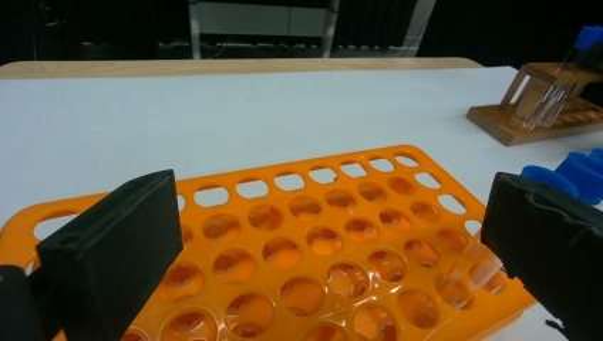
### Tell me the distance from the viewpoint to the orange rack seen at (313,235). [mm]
The orange rack seen at (313,235) sits about 158 mm away.

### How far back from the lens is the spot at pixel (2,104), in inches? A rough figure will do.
11 in, roughly.

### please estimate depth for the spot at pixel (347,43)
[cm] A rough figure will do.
That's 241 cm.

